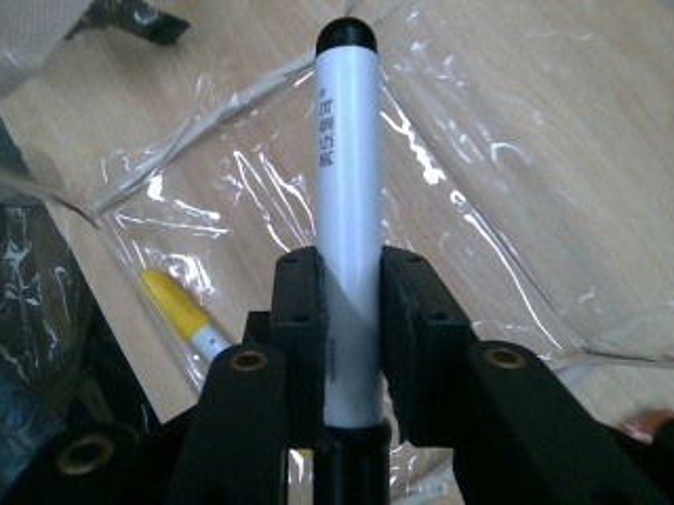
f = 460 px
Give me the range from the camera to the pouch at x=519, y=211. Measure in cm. 27.5
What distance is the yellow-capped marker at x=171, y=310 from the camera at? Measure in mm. 250
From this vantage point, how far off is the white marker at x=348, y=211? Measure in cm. 10.4
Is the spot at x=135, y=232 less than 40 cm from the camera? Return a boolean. True
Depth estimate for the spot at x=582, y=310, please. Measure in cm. 26.9
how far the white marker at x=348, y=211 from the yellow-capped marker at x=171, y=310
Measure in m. 0.179
